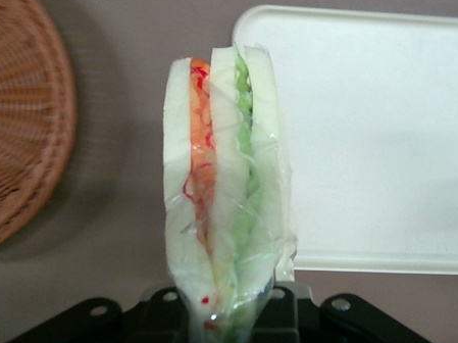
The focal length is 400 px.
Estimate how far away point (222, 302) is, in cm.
10.7
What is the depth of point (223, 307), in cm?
10.6
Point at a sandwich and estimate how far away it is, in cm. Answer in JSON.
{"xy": [224, 205], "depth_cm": 12.0}
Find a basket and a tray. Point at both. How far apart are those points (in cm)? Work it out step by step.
Basket: at (2, 104), depth ≈ 38.0 cm
Tray: at (415, 144), depth ≈ 41.4 cm
Gap across the image ≈ 41.2 cm
Depth gap = 41.4 − 38.0 = 3.4 cm
Distance = √(gap across the image² + depth gap²) = √(41.2² + 3.4²) = 41.3 cm
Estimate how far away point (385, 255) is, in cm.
42.1
